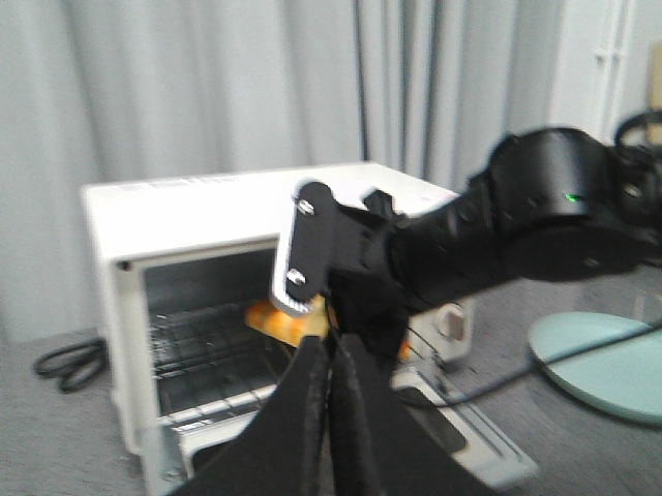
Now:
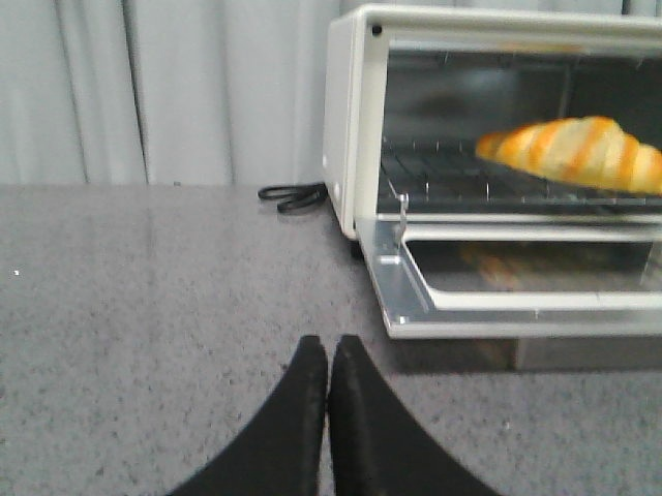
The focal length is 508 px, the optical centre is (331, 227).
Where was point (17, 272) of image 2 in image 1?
out of view
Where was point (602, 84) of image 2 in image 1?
hidden
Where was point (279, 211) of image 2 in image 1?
[61, 390]
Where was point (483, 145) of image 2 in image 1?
[250, 316]
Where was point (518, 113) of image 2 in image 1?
hidden
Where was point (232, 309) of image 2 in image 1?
out of view
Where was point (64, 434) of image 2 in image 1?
out of view
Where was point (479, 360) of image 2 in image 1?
out of view
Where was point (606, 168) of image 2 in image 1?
hidden
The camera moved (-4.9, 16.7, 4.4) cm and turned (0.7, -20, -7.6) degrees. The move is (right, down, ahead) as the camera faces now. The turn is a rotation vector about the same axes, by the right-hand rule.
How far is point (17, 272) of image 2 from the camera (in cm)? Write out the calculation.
In image 1: out of view, so can't triangulate
Depth by eye ≈ 39.8 cm
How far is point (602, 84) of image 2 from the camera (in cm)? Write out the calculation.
In image 1: hidden, so can't triangulate
Depth by eye ≈ 53.8 cm
